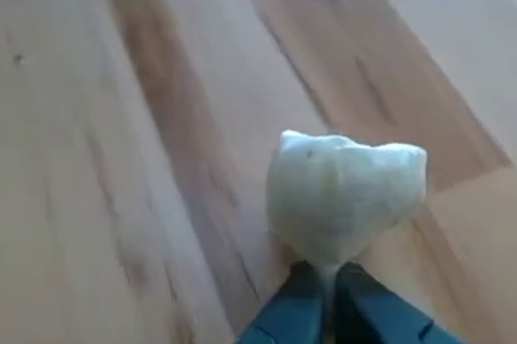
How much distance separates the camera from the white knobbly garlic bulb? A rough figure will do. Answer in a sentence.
Seen from the camera, the white knobbly garlic bulb lies at a depth of 10 cm.

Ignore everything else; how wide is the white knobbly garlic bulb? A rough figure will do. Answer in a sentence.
To grasp the white knobbly garlic bulb, the gripper must open about 3 cm.

